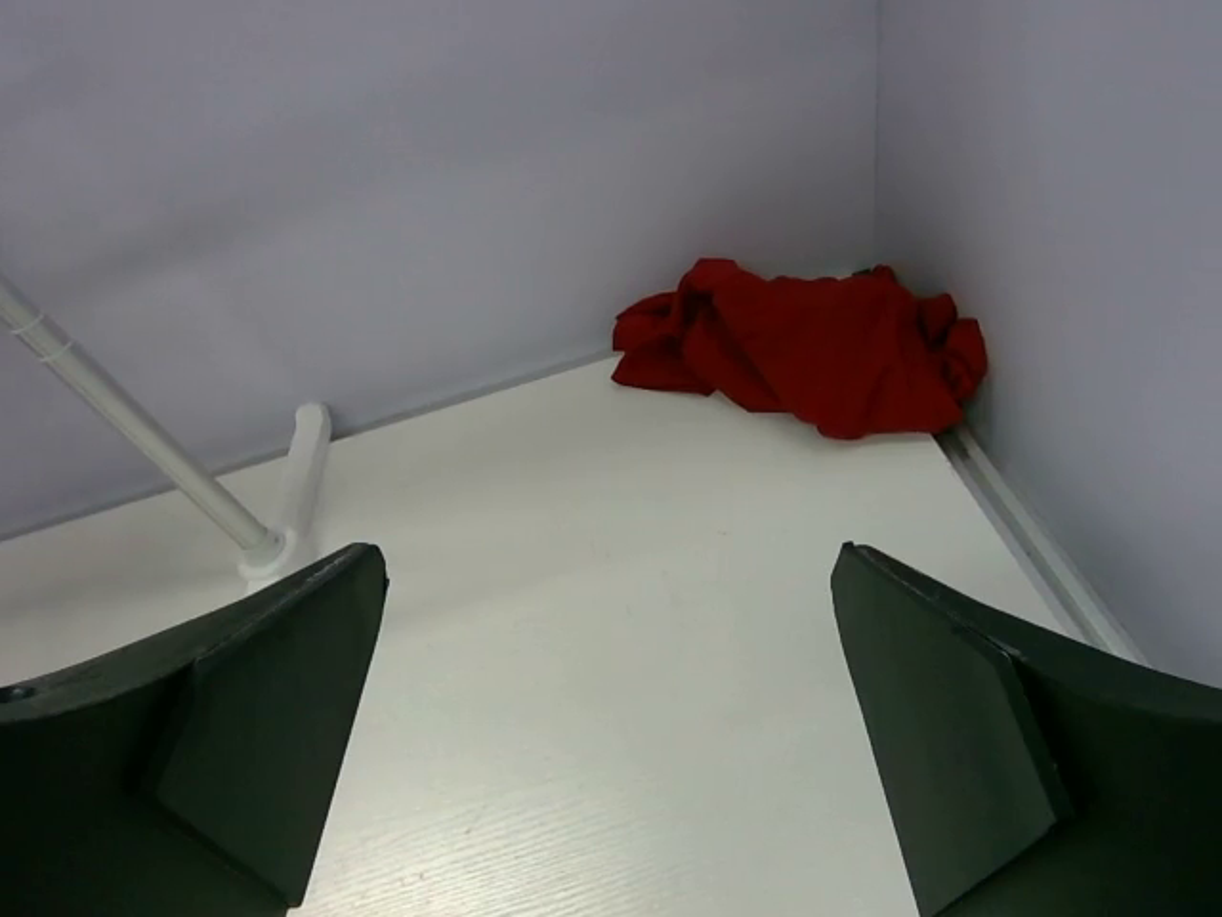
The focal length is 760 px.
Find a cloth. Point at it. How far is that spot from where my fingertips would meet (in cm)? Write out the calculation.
Where the fingertips would meet: at (604, 561), depth ~ 14.9 cm
Cloth: at (863, 358), depth ~ 58.5 cm
Forward = object depth - fingertip depth = 58.5 - 14.9 = 43.6 cm
Right of the fingertips ~ 20.2 cm
Down from the fingertips ~ -9.7 cm
Total distance = sqrt(forward**2 + right**2 + down**2) = sqrt(43.6**2 + 20.2**2 + (-9.7)**2) = 49.0 cm
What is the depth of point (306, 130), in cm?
58.4
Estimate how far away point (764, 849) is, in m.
0.416
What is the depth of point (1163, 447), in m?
0.404
